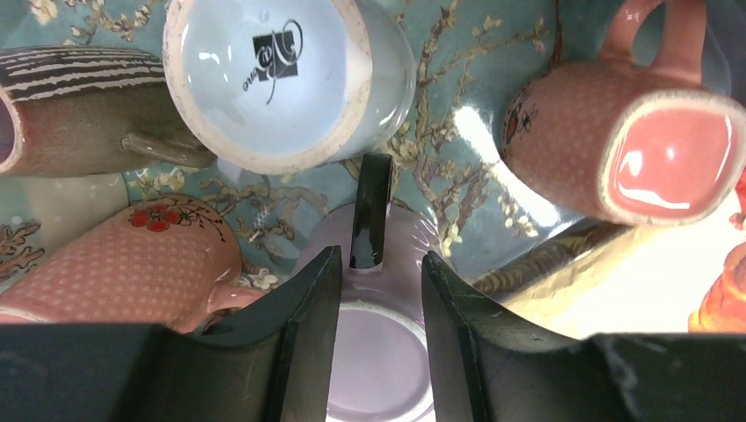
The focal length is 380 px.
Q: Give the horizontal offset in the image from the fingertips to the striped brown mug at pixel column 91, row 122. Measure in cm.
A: 12.4 cm to the left.
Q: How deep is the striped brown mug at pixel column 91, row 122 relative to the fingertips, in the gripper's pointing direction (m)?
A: About 0.052 m.
